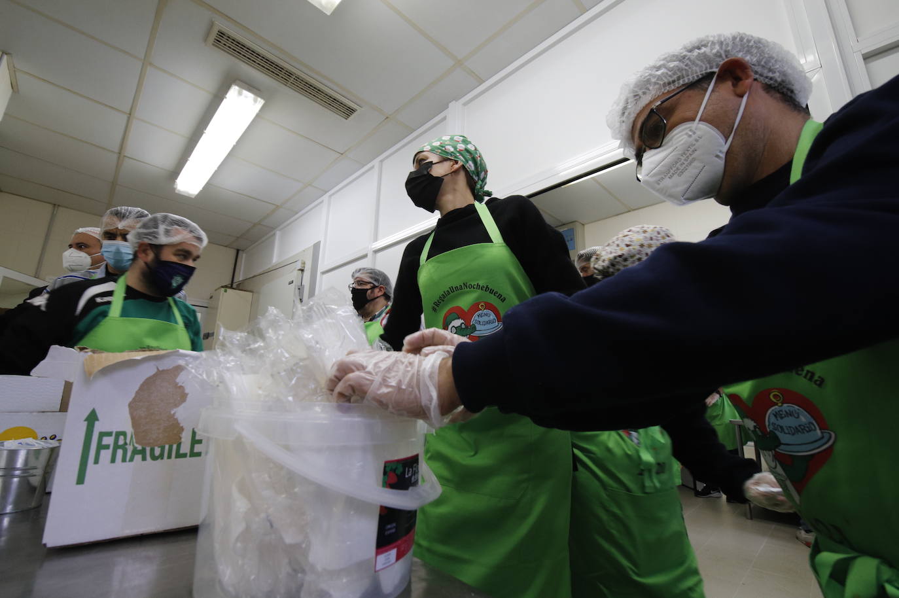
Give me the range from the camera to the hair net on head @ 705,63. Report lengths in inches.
23.4 in

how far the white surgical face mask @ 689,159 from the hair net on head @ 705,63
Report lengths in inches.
5.1 in

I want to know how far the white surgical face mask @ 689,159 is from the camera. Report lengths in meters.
0.587 m

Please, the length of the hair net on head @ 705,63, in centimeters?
24.4 cm

